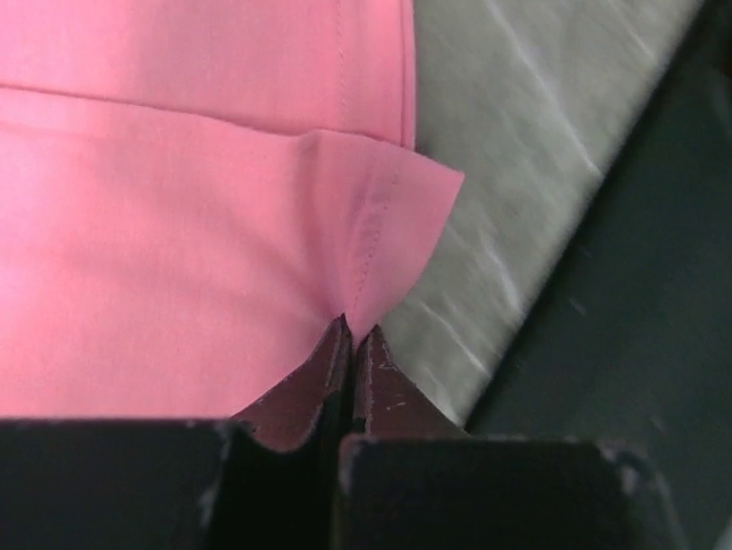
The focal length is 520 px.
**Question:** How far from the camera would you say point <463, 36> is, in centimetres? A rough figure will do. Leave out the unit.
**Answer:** 15

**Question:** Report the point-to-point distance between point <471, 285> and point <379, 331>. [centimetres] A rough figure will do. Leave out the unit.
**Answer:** 4

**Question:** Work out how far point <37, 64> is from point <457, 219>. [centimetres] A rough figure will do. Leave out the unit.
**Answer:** 12

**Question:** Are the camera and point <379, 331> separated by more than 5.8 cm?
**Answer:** Yes.

